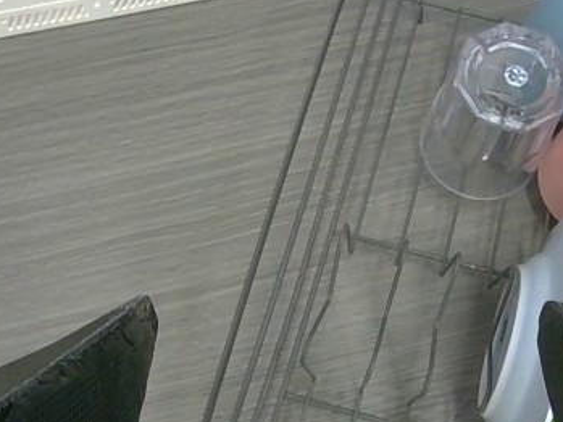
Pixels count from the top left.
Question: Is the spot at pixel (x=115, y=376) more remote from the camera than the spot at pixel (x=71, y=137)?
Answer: nope

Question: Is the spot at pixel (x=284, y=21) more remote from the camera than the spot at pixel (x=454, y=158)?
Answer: yep

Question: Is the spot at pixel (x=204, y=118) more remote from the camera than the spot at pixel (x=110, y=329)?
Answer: yep

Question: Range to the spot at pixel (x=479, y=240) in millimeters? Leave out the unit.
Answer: 419

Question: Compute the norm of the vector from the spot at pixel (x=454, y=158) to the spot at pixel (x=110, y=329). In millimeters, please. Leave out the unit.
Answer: 299

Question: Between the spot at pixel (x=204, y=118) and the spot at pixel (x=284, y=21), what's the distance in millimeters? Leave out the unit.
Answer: 100

